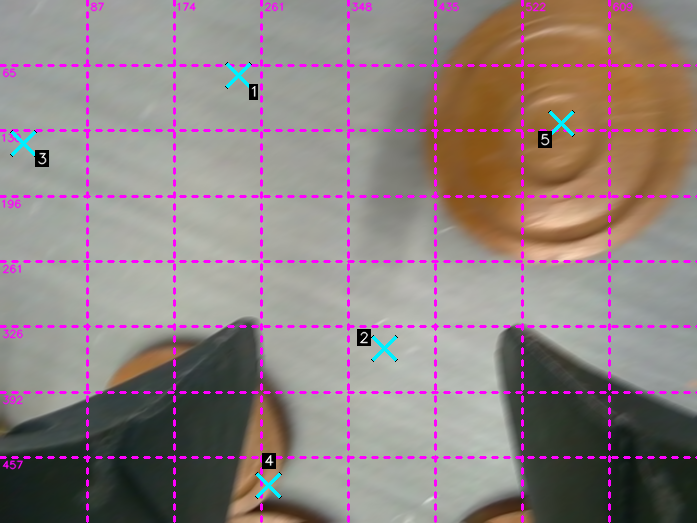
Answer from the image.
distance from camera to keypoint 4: 29.3cm
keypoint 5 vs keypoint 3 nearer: keypoint 5
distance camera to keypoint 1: 24.5cm
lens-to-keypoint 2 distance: 26.5cm
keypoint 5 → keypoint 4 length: 24.2cm
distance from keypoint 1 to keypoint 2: 14.9cm
